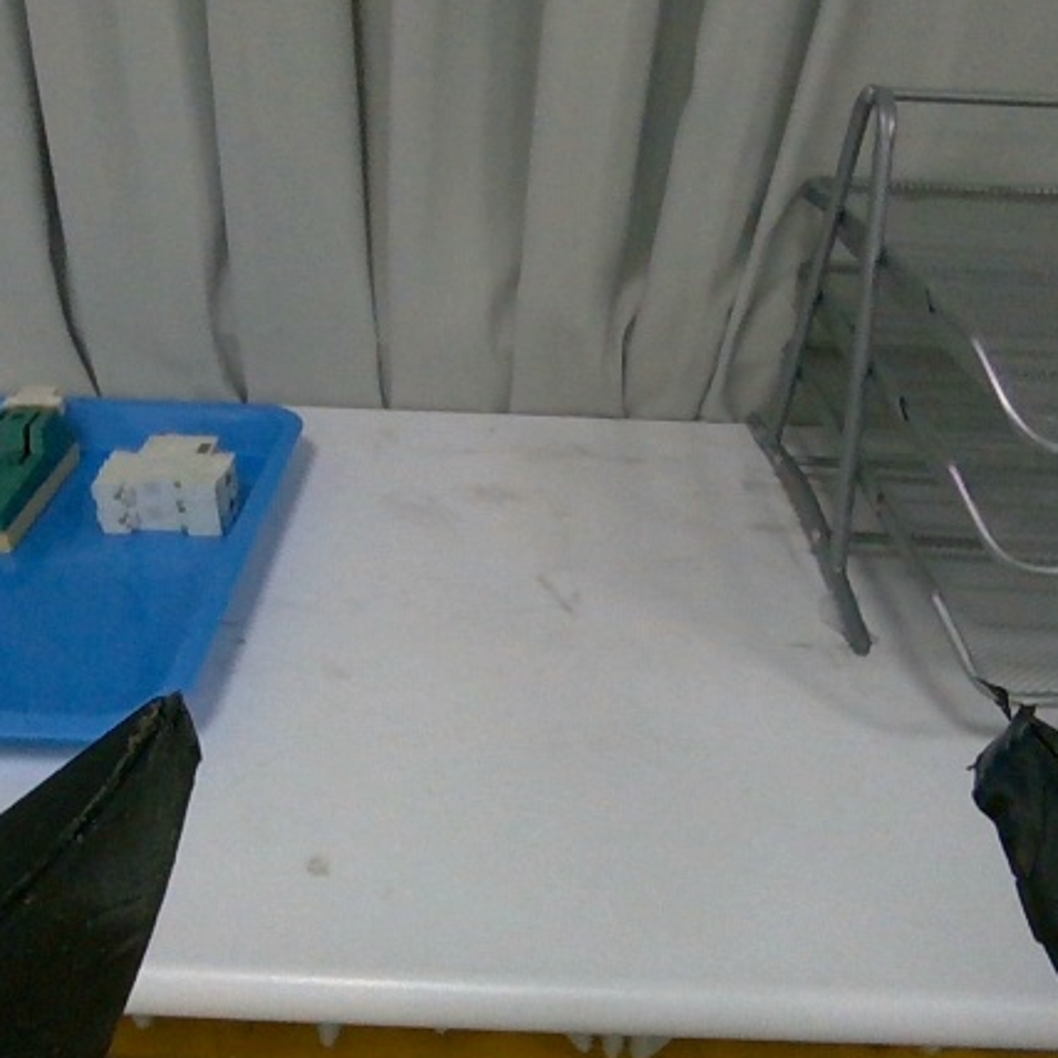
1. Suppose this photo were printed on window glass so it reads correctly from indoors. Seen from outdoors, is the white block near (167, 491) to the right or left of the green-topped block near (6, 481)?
Left.
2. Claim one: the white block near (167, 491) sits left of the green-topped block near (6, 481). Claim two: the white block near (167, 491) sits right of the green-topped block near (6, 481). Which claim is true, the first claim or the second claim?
The second claim.
